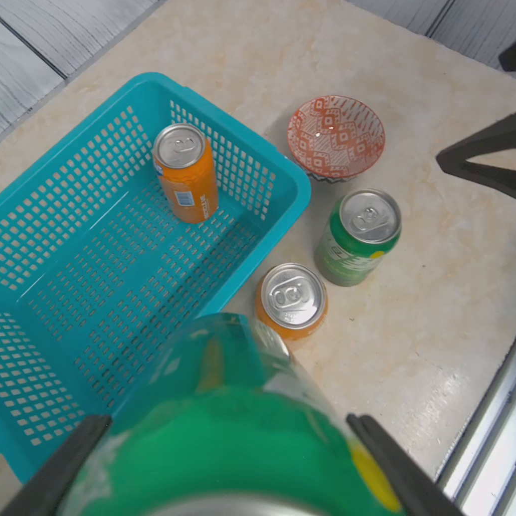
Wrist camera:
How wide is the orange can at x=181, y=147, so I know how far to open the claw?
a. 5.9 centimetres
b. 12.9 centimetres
a

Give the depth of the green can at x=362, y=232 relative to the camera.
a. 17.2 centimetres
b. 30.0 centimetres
b

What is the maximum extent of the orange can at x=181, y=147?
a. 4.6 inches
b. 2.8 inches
a

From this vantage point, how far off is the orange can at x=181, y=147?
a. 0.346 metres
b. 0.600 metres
a

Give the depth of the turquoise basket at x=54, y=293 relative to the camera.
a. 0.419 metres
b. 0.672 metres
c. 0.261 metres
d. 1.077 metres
a

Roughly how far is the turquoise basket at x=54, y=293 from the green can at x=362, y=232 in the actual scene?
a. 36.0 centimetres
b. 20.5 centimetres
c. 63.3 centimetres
a

